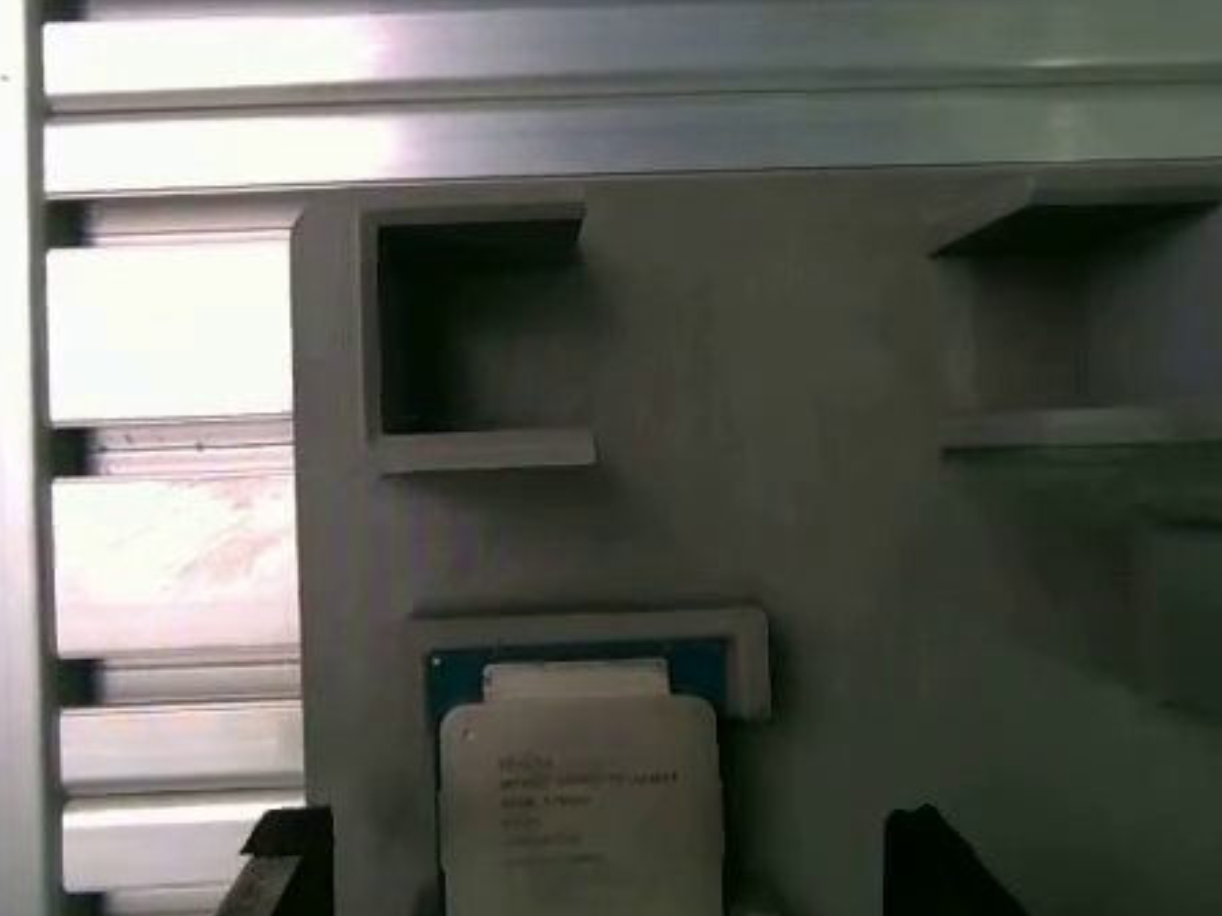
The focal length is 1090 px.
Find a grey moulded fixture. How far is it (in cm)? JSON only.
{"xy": [1105, 296], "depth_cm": 17.7}
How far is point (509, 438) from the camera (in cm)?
14.4
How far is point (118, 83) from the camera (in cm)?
19.0
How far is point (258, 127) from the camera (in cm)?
19.0
